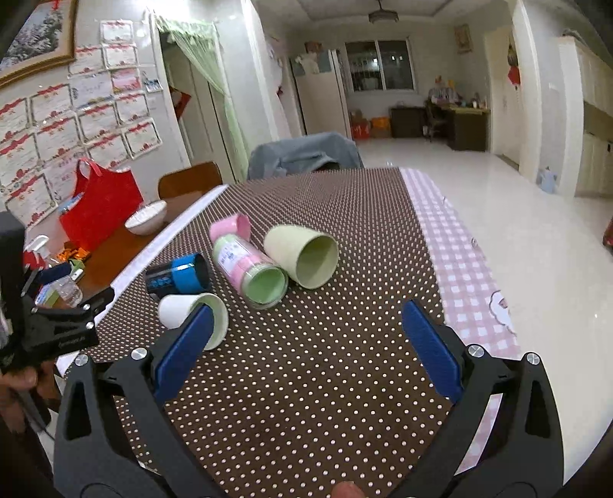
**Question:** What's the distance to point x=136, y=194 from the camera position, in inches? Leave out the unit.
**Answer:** 34.8

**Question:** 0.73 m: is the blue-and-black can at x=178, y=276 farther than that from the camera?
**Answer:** no

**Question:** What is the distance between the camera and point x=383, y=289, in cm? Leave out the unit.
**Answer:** 30.2

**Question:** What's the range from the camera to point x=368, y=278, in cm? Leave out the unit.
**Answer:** 32.5

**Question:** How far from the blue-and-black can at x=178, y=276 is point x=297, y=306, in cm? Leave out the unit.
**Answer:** 19.0

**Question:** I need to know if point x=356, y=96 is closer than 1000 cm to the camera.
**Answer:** yes

